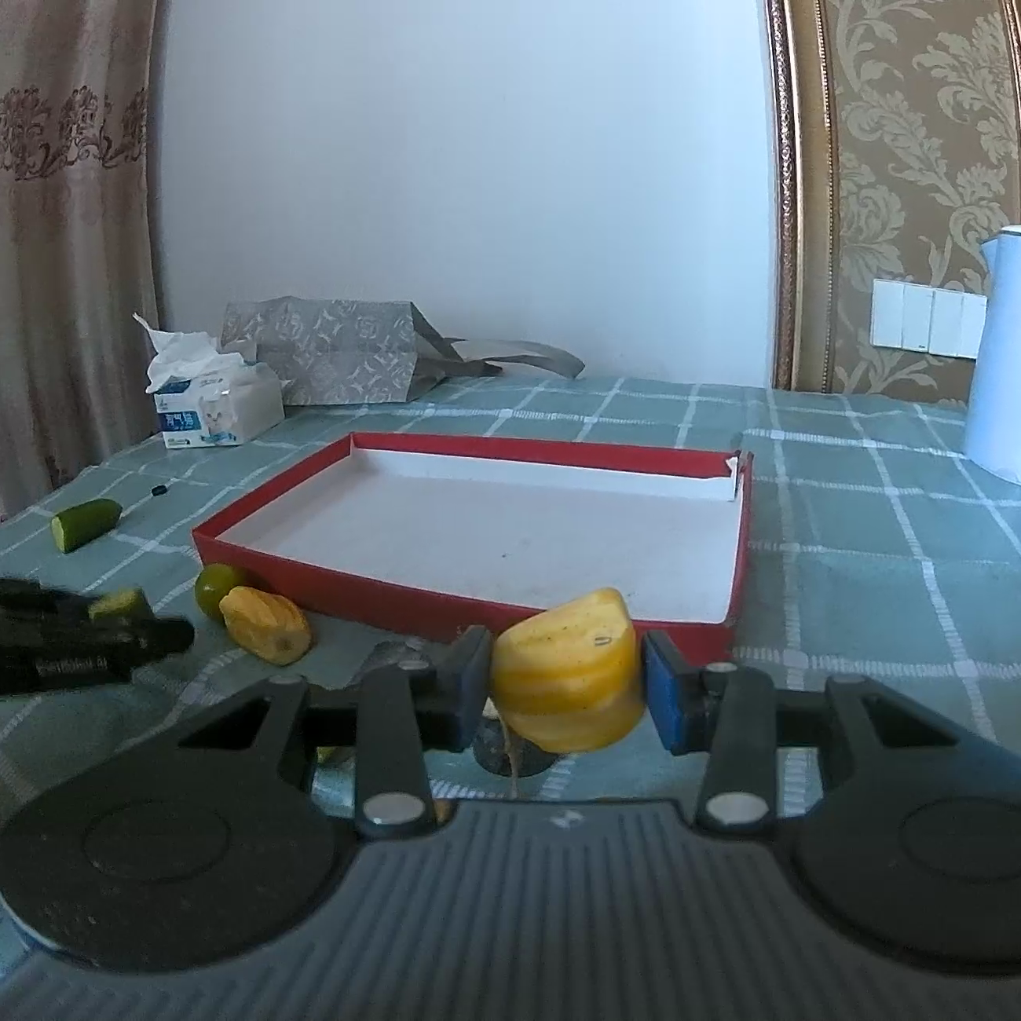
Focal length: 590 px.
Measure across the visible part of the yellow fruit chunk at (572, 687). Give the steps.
Real size: about 3.5 cm
Opposite edges: (542, 612), (598, 749)
Size in pixels = sqrt((598 - 542)^2 + (749 - 612)^2) = 148 px
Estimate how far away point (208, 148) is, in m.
0.886
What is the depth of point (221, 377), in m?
0.546
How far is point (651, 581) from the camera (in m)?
0.316
